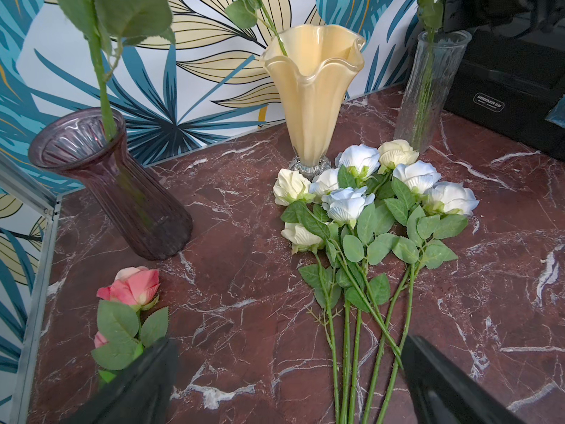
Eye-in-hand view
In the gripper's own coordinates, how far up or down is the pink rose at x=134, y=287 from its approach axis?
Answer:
Down by 15.5 cm.
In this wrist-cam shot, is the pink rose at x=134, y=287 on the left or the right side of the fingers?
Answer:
Left.
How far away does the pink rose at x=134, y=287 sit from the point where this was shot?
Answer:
33.9 cm.
